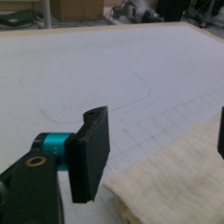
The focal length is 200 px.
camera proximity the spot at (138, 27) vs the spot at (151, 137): The spot at (151, 137).
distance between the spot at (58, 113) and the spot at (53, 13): 96 inches.
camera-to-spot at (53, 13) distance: 92 inches.
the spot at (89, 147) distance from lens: 3 inches.
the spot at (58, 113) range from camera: 9 inches.
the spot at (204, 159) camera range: 7 inches.
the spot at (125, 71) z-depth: 13 inches.
